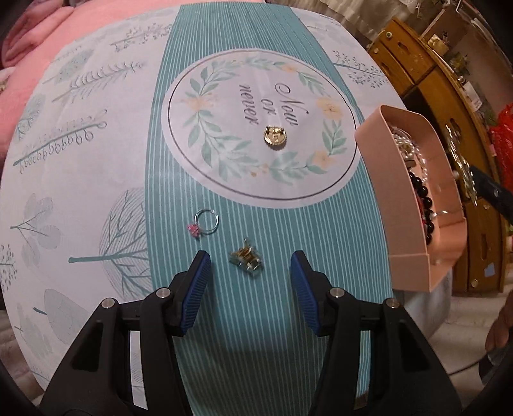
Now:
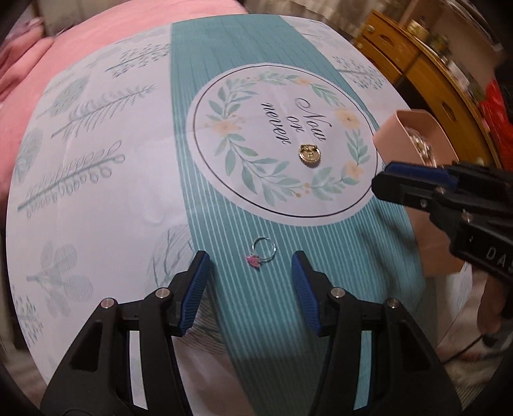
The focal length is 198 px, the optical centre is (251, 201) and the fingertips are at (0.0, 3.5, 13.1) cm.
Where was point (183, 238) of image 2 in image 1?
[137, 200]
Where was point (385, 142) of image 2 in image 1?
[365, 137]
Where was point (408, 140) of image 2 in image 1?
[389, 136]
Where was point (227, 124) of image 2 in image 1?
[201, 101]
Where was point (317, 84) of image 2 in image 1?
[304, 73]
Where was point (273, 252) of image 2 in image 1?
[215, 225]
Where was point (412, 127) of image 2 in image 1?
[402, 128]
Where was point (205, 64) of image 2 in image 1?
[198, 45]
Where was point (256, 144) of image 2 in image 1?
[223, 122]
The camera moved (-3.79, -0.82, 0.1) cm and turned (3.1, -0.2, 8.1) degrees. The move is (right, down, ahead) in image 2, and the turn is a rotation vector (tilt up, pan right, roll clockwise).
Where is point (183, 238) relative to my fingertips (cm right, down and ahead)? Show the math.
Same point in image 1: (137, 200)
Lens distortion: too large to triangulate
Estimated depth: about 13.6 cm
Right of the camera: about -4.9 cm
Down from the camera: about 2.7 cm
From the fingertips = (right, down, depth) - fingertips = (-4.9, 2.7, 13.6) - (0.0, 3.5, 13.1) = (-4.9, -0.8, 0.5) cm
Between the fingers? maybe
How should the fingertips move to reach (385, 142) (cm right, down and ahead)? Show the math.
Same point in image 1: (365, 137)
Lens distortion: too large to triangulate
Estimated depth: about 16.9 cm
Right of the camera: about 14.4 cm
Down from the camera: about -6.3 cm
From the fingertips = (right, down, depth) - fingertips = (14.4, -6.3, 16.9) - (0.0, 3.5, 13.1) = (14.4, -9.8, 3.8) cm
Between the fingers? no
